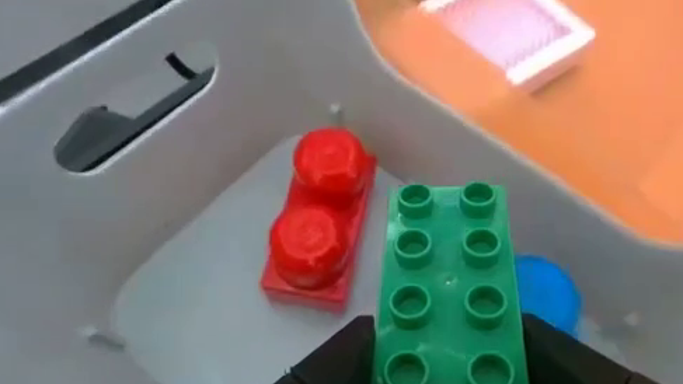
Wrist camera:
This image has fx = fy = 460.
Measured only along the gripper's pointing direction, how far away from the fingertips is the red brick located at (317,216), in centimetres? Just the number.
4.8

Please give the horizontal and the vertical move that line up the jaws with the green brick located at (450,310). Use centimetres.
right 0.0; up 1.1

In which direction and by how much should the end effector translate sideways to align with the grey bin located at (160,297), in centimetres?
left 10.1

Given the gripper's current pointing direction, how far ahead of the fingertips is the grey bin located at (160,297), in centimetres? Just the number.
5.7

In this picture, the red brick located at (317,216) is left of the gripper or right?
left

